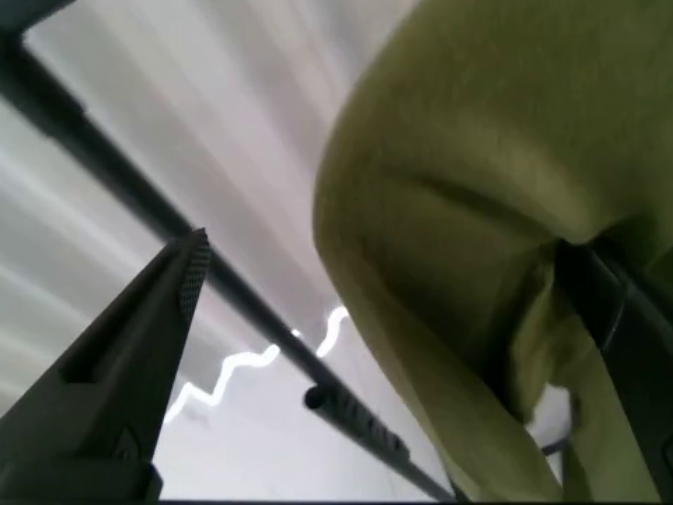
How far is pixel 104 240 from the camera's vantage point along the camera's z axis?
3.297 ft

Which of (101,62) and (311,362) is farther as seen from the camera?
(101,62)

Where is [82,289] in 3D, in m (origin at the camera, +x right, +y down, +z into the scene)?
(-0.594, 0.087, 1.068)

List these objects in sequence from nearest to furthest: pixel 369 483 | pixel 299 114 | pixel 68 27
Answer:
pixel 68 27 < pixel 299 114 < pixel 369 483

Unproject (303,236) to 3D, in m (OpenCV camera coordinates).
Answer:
(-0.082, -0.040, 1.146)

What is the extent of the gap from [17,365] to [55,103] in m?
1.24

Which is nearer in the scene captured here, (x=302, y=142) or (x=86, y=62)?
(x=86, y=62)

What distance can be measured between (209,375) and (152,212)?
1270 millimetres

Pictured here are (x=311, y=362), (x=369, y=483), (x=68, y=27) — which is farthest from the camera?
(x=369, y=483)

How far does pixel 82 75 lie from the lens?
77.1 centimetres

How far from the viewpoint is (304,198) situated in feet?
3.48

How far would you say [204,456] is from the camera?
1.32 meters

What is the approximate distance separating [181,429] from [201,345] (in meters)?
0.28

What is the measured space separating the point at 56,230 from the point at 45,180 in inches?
5.00

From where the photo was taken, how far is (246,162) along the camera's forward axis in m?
0.96

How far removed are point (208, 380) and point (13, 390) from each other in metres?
0.51

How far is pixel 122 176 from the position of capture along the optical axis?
0.811ft

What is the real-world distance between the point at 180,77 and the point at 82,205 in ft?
1.12

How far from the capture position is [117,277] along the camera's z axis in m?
1.08

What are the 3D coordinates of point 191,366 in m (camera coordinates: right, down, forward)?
(-0.442, 0.349, 1.393)

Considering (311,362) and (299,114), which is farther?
(299,114)

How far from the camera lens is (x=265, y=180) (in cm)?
100.9

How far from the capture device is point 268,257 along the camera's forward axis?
1.16 metres
